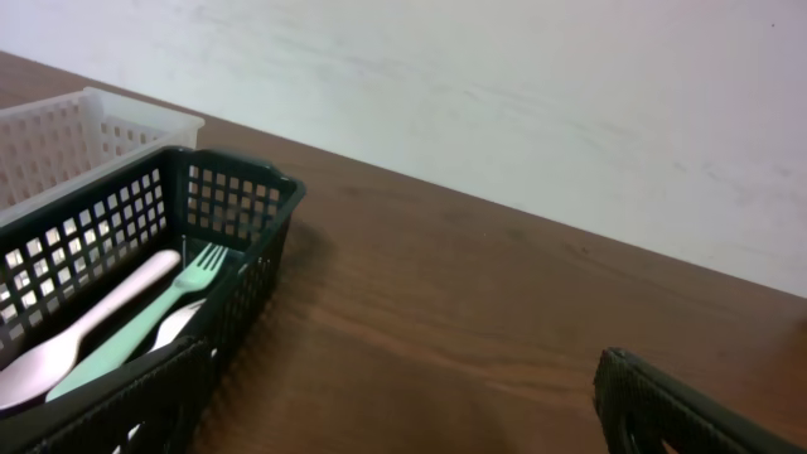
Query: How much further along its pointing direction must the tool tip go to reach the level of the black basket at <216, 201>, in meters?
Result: About 0.259 m.
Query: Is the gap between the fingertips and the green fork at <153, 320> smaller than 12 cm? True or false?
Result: False.
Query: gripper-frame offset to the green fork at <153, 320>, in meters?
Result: Left 0.171 m; down 0.105 m; forward 0.154 m.
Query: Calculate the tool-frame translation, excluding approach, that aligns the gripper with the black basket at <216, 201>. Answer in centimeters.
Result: Left 16.2 cm; down 5.7 cm.
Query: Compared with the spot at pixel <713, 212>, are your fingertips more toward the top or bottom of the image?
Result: Bottom.
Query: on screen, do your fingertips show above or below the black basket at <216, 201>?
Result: Below.
